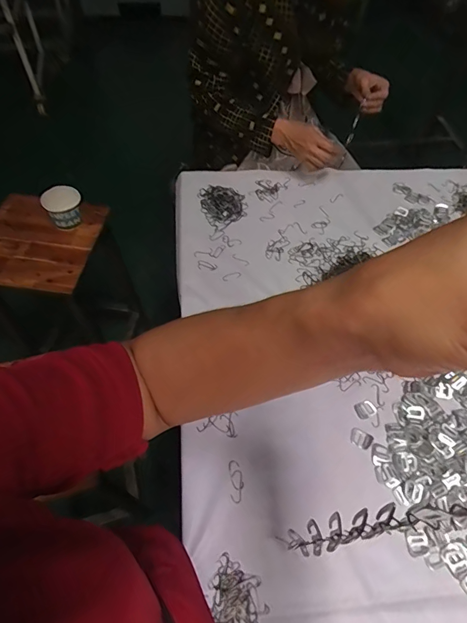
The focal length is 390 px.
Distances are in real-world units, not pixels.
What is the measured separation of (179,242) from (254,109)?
44.3 centimetres

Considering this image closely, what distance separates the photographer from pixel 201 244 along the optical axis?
0.807m

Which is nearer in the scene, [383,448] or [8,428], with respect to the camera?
[8,428]

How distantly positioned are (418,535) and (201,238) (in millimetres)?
626

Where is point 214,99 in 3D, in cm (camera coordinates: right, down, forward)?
(-4.3, -49.4, 91.2)

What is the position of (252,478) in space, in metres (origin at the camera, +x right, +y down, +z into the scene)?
(0.028, 0.245, 0.578)

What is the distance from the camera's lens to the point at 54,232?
3.355 ft

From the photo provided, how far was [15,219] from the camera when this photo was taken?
3.411 ft

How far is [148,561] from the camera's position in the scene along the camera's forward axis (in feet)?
1.354

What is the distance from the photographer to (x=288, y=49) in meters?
0.921

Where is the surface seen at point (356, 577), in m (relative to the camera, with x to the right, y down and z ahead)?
(0.163, 0.352, 0.518)

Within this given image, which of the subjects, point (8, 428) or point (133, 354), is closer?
point (8, 428)

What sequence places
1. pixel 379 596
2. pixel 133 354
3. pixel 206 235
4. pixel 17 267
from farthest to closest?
pixel 17 267 > pixel 206 235 > pixel 379 596 > pixel 133 354

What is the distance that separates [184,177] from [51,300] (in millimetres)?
753

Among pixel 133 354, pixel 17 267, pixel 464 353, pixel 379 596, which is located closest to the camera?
pixel 464 353

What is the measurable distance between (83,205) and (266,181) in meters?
0.485

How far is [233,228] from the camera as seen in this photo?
85.7 centimetres

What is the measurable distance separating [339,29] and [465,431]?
1.004 meters

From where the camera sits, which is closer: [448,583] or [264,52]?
[448,583]

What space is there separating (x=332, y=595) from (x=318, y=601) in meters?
0.019

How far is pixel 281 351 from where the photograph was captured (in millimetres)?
190

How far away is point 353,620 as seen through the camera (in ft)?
1.616

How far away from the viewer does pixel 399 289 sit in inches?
5.14
